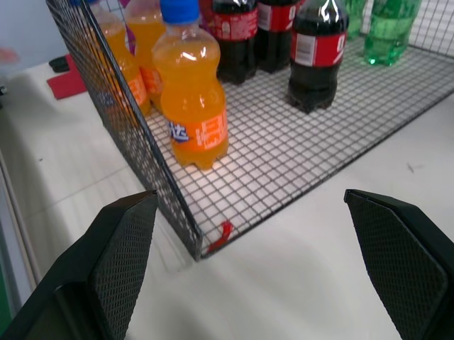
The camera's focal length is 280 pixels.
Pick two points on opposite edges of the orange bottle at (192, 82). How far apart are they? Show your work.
True span ≈ 4.6 cm
Endpoints: (164, 86), (218, 80)
Span in pixels = √((218 − 164)² + (86 − 80)²) = 54 px
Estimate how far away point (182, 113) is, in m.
0.243
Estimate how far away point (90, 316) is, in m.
0.061
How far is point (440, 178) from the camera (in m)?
0.264
